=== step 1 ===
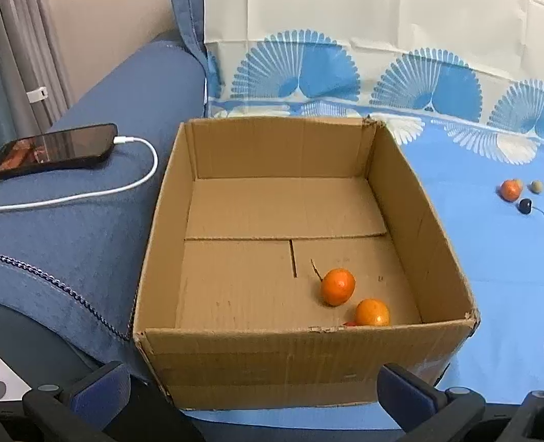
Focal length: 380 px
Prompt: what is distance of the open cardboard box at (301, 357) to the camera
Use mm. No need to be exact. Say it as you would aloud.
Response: two hundred eighty-seven millimetres

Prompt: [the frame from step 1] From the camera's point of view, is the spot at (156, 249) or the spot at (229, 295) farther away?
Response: the spot at (229, 295)

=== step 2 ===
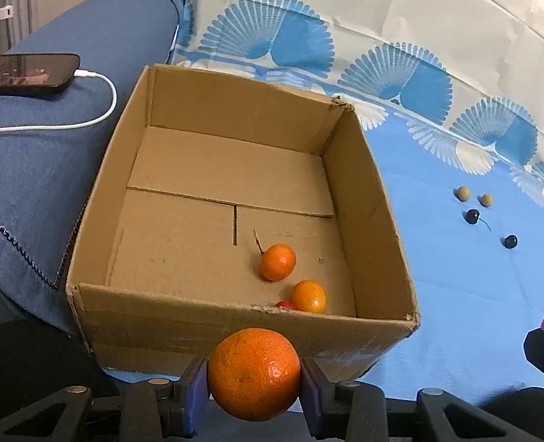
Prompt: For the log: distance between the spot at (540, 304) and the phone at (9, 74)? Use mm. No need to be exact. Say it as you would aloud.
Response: eight hundred forty-seven millimetres

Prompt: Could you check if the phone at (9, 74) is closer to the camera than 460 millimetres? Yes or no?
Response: yes

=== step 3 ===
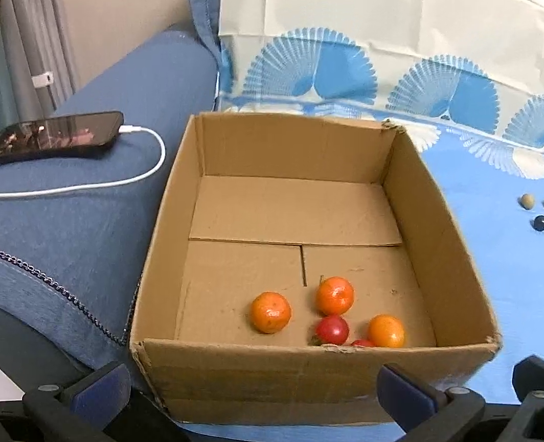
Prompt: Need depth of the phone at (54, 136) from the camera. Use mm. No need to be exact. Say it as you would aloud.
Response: three hundred fifty-eight millimetres

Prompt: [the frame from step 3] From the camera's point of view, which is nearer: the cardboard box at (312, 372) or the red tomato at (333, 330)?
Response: the cardboard box

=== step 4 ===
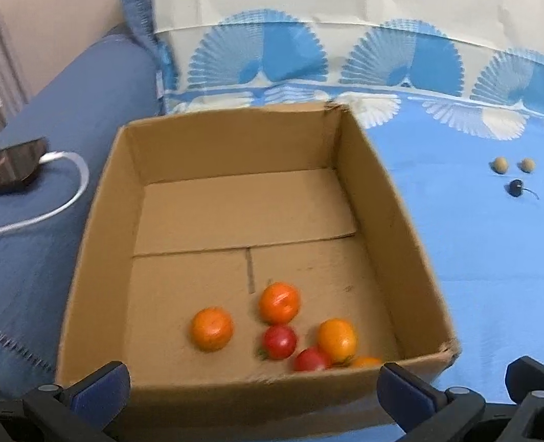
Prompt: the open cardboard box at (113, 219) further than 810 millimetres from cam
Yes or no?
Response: no

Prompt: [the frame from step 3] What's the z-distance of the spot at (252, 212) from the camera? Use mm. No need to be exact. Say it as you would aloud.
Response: four hundred ninety-six millimetres

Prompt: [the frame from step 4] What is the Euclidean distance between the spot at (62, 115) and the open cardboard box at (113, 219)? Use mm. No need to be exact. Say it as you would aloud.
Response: one hundred ninety-two millimetres

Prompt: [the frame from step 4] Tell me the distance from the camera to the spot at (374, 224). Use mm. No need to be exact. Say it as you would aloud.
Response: three hundred ninety-four millimetres

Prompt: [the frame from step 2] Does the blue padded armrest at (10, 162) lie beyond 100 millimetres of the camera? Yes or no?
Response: yes

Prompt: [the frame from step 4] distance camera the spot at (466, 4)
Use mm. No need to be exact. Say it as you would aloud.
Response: six hundred twenty-one millimetres

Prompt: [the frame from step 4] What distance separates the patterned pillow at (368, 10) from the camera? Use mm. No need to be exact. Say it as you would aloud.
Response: six hundred forty-five millimetres

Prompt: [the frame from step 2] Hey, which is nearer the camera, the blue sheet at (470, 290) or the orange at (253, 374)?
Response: the orange

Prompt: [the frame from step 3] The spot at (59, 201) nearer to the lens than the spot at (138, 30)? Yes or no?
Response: yes

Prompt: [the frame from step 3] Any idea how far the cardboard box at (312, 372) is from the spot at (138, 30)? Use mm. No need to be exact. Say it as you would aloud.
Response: nine hundred ninety millimetres

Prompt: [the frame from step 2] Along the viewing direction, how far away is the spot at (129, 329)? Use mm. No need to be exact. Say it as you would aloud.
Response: two hundred seventy millimetres

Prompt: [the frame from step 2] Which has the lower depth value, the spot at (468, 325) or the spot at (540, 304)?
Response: the spot at (468, 325)

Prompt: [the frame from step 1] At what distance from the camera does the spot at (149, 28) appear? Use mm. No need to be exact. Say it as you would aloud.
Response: nine hundred ten millimetres

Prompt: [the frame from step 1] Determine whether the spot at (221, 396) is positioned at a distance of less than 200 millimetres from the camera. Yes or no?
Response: no

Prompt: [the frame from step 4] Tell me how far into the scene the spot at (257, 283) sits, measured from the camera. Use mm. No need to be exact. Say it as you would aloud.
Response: three hundred ninety-nine millimetres

